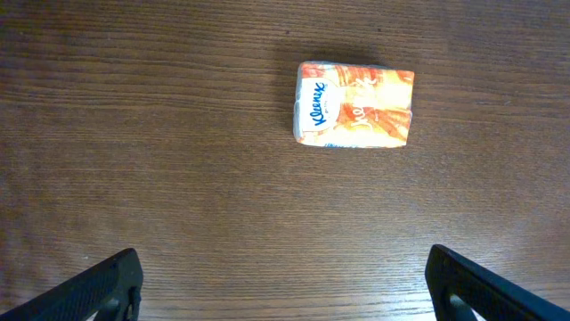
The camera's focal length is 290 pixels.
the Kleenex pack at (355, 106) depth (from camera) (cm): 18.8
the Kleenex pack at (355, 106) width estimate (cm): 5.3
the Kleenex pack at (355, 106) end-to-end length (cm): 7.7
